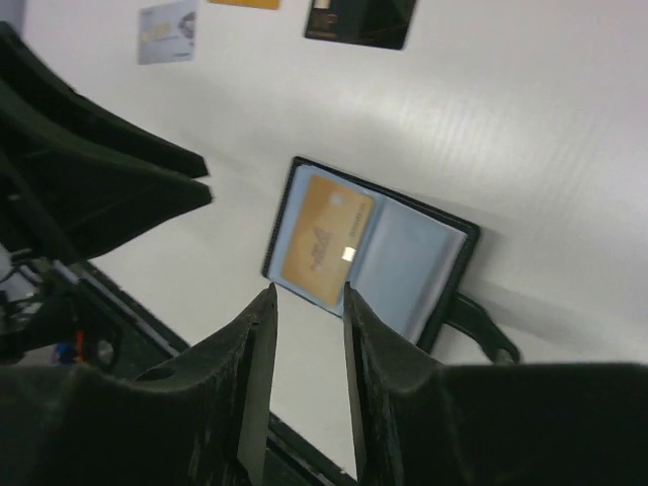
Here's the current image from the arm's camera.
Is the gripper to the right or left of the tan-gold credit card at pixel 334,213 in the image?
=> Left
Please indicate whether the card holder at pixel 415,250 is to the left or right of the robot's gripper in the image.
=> Right
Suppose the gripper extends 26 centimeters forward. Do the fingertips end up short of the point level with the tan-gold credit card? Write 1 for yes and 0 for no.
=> 0
